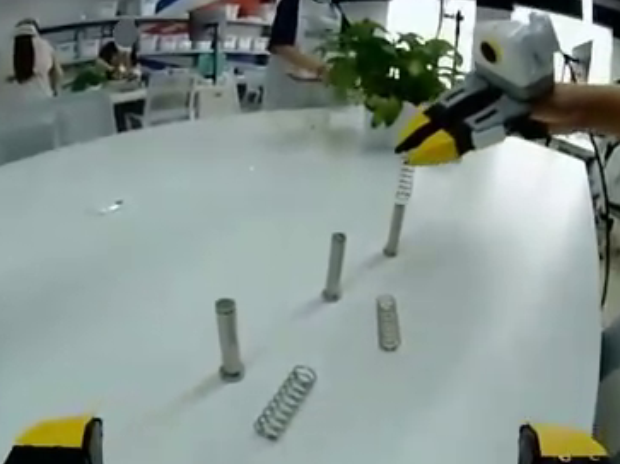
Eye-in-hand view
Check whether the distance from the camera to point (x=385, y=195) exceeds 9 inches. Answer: Yes
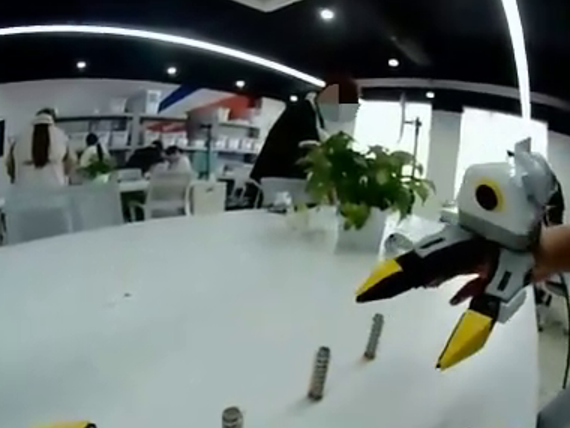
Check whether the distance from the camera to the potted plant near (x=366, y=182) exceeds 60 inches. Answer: No
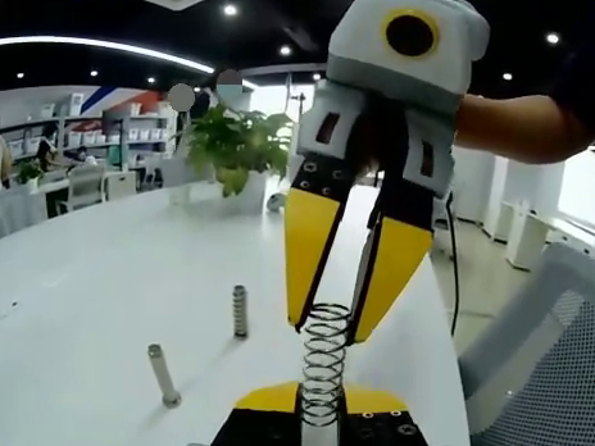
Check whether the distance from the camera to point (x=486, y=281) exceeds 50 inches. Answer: Yes
